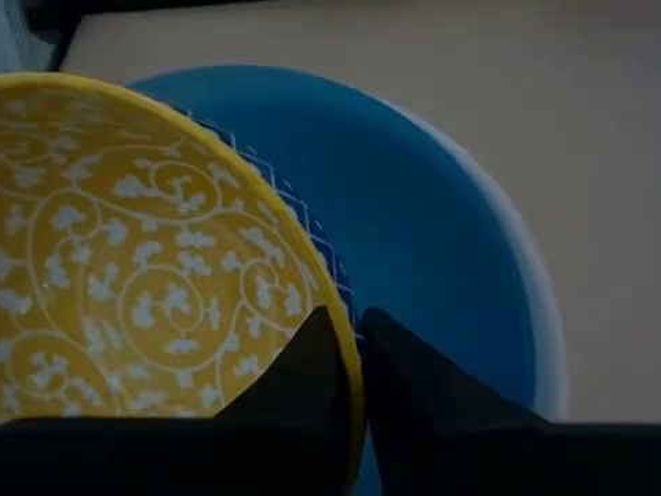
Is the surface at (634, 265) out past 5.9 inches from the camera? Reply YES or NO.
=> YES
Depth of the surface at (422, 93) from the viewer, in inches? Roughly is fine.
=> 10 inches
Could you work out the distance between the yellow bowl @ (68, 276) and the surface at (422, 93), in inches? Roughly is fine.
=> 8 inches
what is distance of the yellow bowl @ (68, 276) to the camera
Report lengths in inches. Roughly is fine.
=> 5 inches
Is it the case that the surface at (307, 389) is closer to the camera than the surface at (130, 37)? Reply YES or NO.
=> YES
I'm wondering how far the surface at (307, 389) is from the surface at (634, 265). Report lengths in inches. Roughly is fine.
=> 8 inches
